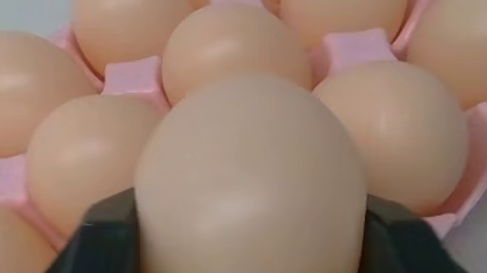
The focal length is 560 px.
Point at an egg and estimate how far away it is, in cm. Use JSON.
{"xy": [251, 219], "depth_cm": 7.7}
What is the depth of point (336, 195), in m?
0.082
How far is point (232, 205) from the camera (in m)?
0.078
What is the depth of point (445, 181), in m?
0.120
